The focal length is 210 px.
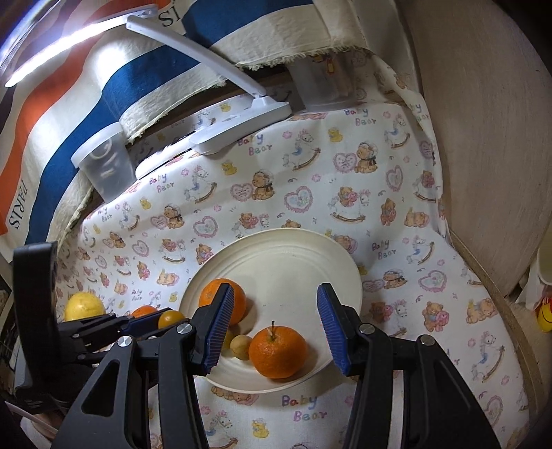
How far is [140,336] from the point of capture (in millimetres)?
143

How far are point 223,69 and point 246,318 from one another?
0.288m

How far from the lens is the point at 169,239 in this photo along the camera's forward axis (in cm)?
28.9

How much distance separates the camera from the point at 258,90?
0.226 metres

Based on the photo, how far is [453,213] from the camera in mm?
201

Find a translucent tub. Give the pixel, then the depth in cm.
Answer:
(104, 162), 22.7 cm

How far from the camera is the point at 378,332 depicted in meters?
0.069

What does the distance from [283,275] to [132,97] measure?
0.315m

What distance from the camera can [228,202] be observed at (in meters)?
0.265

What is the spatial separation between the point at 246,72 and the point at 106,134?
0.219 metres

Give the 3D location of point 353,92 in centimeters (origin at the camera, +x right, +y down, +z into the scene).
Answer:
(9.7, -17.6, 20.9)

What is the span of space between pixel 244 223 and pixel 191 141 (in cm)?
13.0

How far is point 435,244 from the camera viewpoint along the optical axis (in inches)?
8.47

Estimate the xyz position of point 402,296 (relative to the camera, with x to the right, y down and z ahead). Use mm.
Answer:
(130, 65, 183)

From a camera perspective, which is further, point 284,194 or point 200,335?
point 284,194

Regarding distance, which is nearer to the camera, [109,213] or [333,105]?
[333,105]

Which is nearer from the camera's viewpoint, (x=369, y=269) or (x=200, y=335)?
(x=200, y=335)

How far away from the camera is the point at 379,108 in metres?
0.206

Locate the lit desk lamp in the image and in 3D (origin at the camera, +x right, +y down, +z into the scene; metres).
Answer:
(240,125), at (-0.040, -0.120, 0.213)
